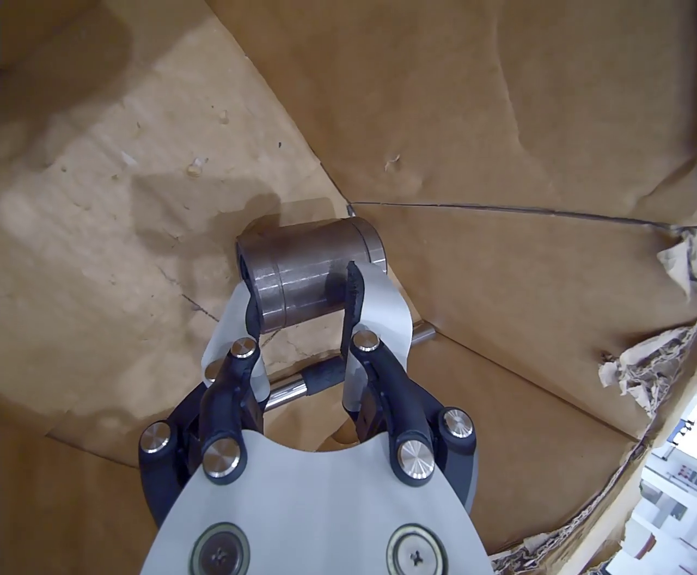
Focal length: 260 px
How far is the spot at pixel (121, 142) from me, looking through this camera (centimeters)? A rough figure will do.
about 11 cm
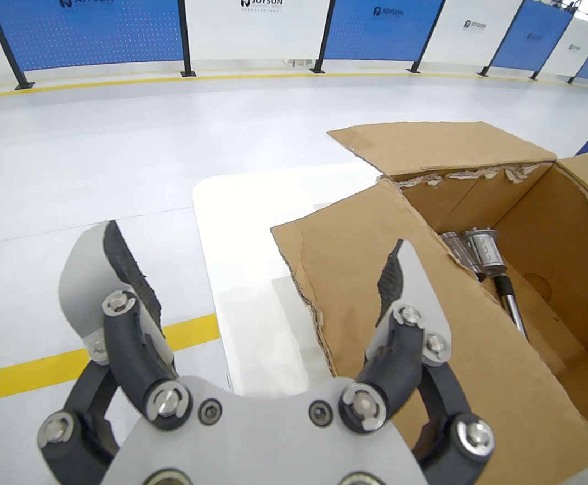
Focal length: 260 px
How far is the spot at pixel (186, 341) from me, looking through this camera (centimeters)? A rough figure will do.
about 92 cm
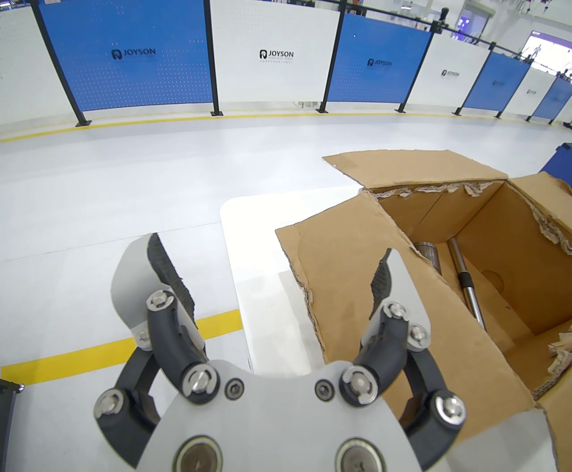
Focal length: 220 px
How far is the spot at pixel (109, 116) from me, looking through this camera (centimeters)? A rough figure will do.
about 216 cm
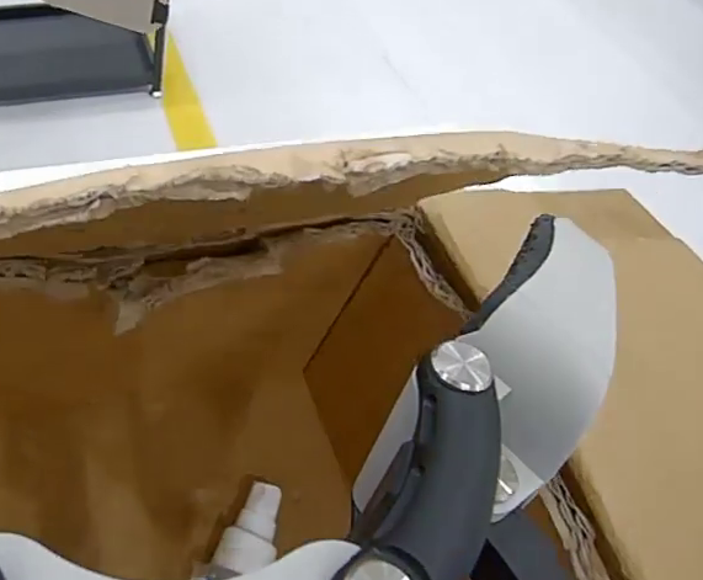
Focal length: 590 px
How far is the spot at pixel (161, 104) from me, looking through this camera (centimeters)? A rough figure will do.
about 138 cm
